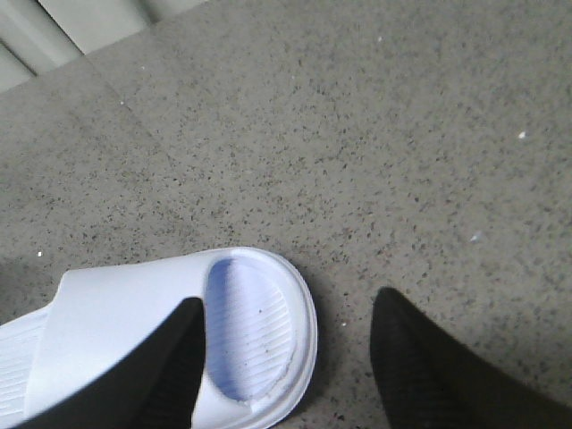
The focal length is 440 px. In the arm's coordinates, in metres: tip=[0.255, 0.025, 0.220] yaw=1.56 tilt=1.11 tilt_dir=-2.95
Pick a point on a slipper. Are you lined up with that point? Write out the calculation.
Slipper: at (121, 321)
Going straight down, the gripper lands at: (381, 418)
Gap right in the picture ≈ -0.102 m
Gap up in the picture ≈ 0.043 m
Picture right, in the arm's axes = (cos(yaw), sin(yaw)) = (cos(1.56), sin(1.56)) = (0.011, 1.000)
Picture up, in the arm's axes = (-sin(yaw), cos(yaw)) = (-1.000, 0.011)
Move = gap right × picture right + gap up × picture up = -0.102 × (0.011, 1.000) + 0.043 × (-1.000, 0.011) = (-0.044, -0.102) m
Goal = tip + move = (0.255, 0.025) + (-0.044, -0.102) = (0.211, -0.077) m
Distance to move = √((-0.044)² + (-0.102)²) = 0.111 m
Lined up (within 0.02 m)? 0.111 ≥ 0.02, so no
